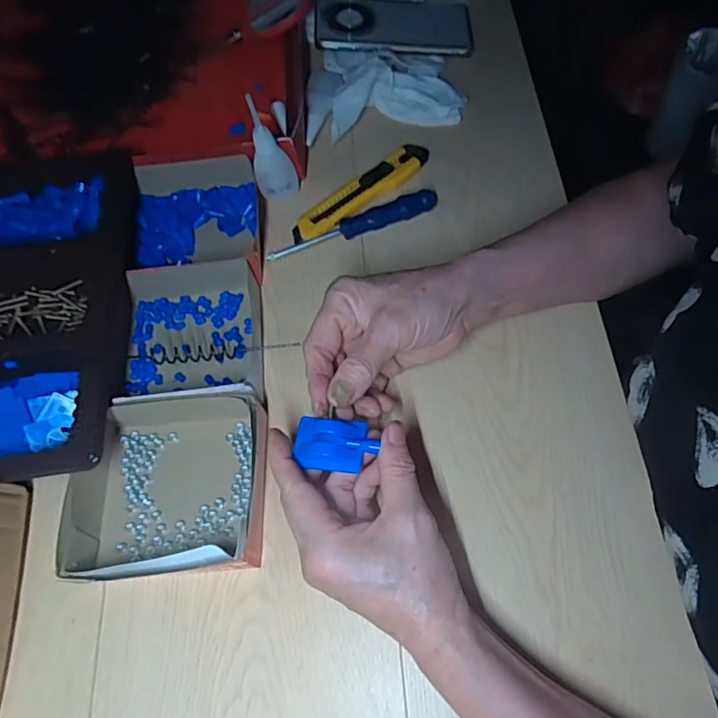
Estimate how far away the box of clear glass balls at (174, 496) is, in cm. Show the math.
Opposite edges: (65, 487), (264, 487)
Actual span across the line of sight: about 13.8 cm
Span in pixels = 264 - 65 = 199 px
Focal length: about 510 px
Distance = focal length * actual span / span in pixels = 510 * 13.8 / 199 = 35.4 cm
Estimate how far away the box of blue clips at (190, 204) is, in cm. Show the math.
Opposite edges: (137, 216), (260, 216)
Actual span across the line of sight: about 10.8 cm
Span in pixels = 260 - 137 = 123 px
Distance = focal length * actual span / span in pixels = 510 * 10.8 / 123 = 44.8 cm
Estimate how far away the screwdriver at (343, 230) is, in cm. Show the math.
Opposite edges: (268, 254), (437, 196)
Actual span across the line of sight: about 15.9 cm
Span in pixels = sqrt((437 - 268)^2 + (254 - 196)^2) = 179 px
Distance = focal length * actual span / span in pixels = 510 * 15.9 / 179 = 45.3 cm
